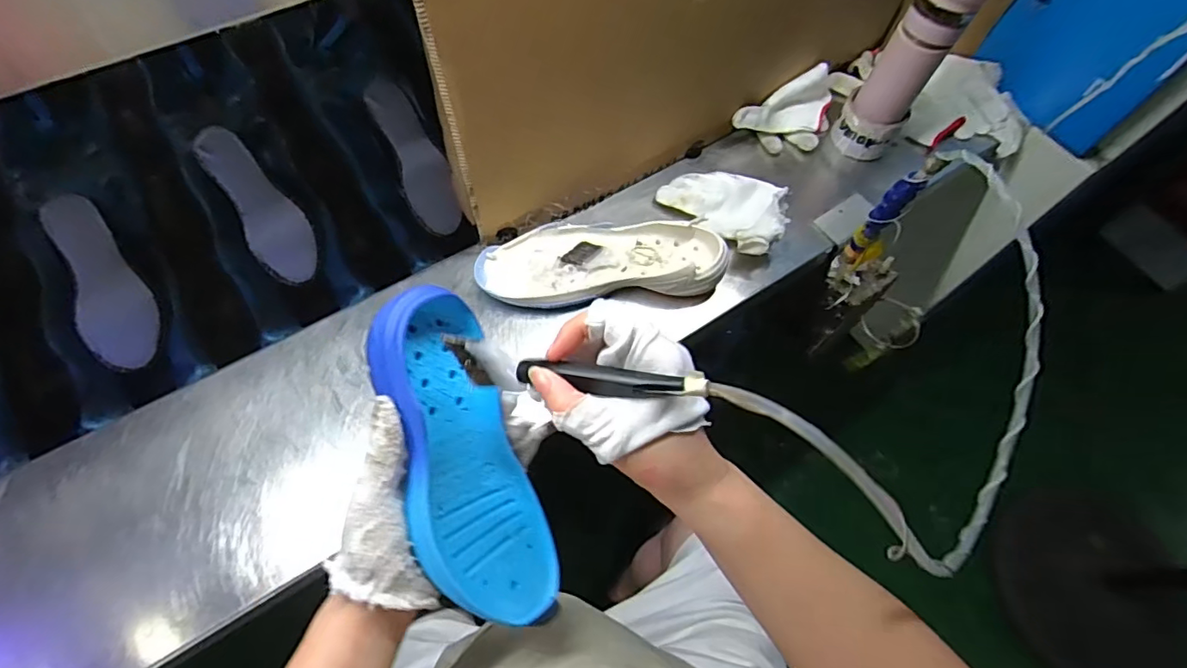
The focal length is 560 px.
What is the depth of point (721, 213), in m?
0.683
